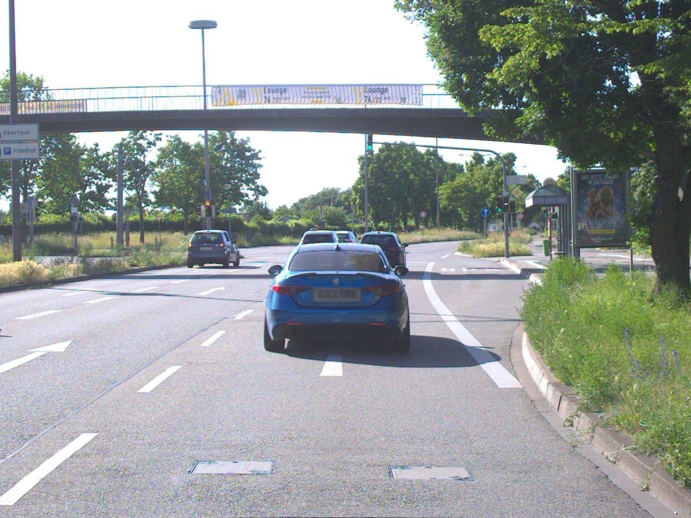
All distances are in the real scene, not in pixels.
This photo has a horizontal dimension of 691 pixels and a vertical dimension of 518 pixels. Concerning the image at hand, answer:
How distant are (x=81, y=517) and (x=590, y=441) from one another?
4.47 metres

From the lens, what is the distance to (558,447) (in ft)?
36.4

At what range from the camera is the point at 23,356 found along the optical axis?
18.8m

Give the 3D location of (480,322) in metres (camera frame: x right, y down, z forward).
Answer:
(2.35, 1.11, 25.92)

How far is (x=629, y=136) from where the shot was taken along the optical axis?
2323 cm

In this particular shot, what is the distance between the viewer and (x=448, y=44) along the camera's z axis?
2384 cm

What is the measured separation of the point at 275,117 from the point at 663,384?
1698 inches

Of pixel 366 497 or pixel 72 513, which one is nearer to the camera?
pixel 72 513

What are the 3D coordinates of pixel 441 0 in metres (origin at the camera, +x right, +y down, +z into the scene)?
(1.49, -4.01, 23.09)

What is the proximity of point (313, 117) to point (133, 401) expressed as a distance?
4258cm

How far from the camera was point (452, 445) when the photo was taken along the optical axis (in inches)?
443

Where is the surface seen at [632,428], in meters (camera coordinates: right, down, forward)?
(2.02, 1.19, 10.41)

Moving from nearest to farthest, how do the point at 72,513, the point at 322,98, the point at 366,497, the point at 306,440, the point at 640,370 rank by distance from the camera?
the point at 72,513 → the point at 366,497 → the point at 306,440 → the point at 640,370 → the point at 322,98

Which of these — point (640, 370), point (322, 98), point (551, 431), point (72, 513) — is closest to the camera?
point (72, 513)

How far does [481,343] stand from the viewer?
21260 millimetres

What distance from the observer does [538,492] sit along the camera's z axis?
920 cm

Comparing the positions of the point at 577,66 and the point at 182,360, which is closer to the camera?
the point at 182,360

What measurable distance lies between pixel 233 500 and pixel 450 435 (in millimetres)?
3455

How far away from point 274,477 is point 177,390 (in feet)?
17.8

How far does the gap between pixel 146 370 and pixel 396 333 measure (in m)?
3.00

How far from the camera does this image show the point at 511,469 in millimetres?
10053

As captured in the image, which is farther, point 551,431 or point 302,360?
point 302,360

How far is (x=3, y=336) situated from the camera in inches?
897
